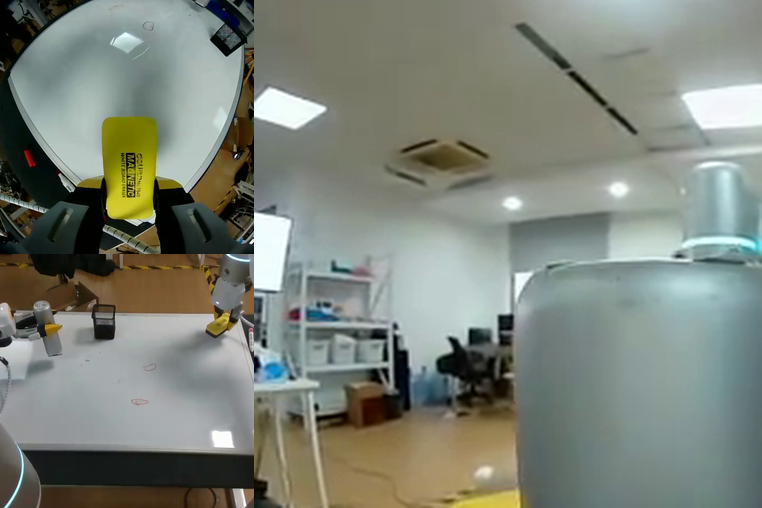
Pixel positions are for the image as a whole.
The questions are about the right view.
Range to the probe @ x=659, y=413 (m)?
About 0.061 meters from the camera.
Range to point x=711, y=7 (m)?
About 2.088 meters from the camera.
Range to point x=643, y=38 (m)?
About 2.487 meters from the camera.
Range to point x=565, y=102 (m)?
About 3.376 meters from the camera.
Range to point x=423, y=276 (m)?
About 5.586 meters from the camera.
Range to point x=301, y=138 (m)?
About 4.098 meters from the camera.
